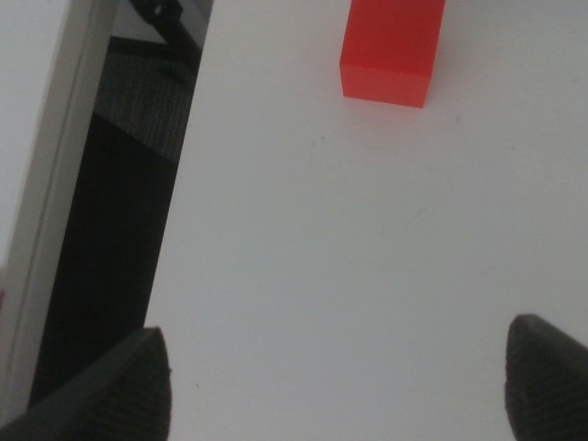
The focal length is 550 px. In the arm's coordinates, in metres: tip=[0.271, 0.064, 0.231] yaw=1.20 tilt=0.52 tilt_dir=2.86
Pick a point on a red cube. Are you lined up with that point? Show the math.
Red cube: at (391, 38)
Going straight down, the gripper lands at: (355, 326)
Gap right in the image ≈ 0.026 m
Gap up in the image ≈ 0.152 m
Image right, in the arm's axes = (cos(yaw), sin(yaw)) = (cos(1.20), sin(1.20)) = (0.362, 0.932)
Image up, in the arm's axes = (-sin(yaw), cos(yaw)) = (-0.932, 0.362)
Move = gap right × image right + gap up × image up = 0.026 × (0.362, 0.932) + 0.152 × (-0.932, 0.362) = (-0.132, 0.079) m
New position = tip + move = (0.271, 0.064) + (-0.132, 0.079) = (0.139, 0.143) m
Distance to move = √((-0.132)² + 0.079²) = 0.154 m
Lined up (within 0.02 m)? 0.154 ≥ 0.02, so no
